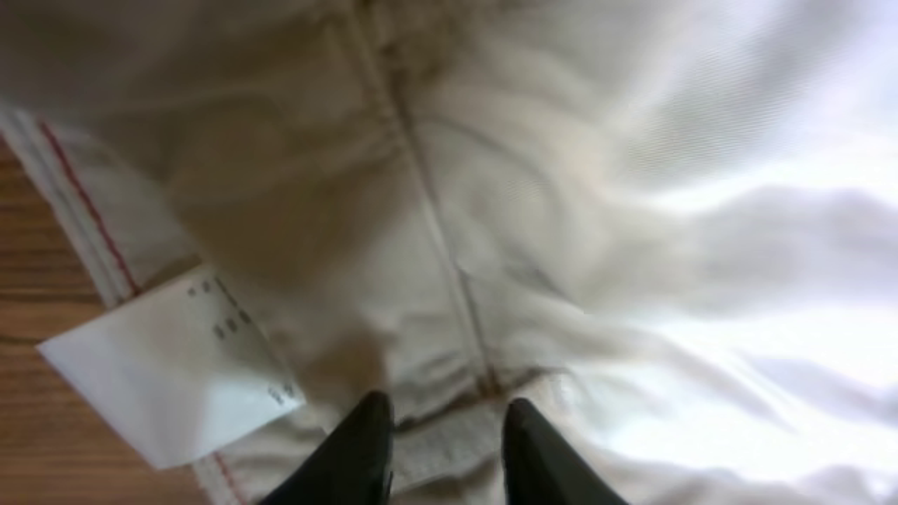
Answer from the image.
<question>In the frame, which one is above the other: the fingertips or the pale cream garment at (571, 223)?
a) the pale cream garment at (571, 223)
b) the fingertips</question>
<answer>a</answer>
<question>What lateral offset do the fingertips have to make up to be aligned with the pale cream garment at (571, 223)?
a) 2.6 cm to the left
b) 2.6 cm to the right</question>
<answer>b</answer>
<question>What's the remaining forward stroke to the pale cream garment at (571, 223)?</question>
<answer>1.8 cm</answer>
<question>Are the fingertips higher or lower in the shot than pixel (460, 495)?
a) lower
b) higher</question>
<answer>b</answer>
